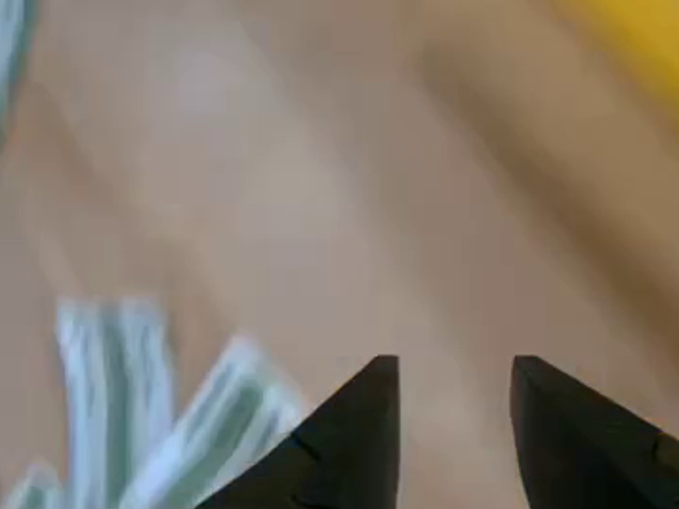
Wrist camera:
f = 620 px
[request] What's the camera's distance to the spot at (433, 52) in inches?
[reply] 7.5
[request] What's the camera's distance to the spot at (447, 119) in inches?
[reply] 7.2
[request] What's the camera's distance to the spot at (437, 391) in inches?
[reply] 6.4
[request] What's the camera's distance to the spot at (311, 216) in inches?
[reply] 7.4
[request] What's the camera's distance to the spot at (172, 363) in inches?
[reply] 7.5
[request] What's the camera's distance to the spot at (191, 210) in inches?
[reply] 8.0
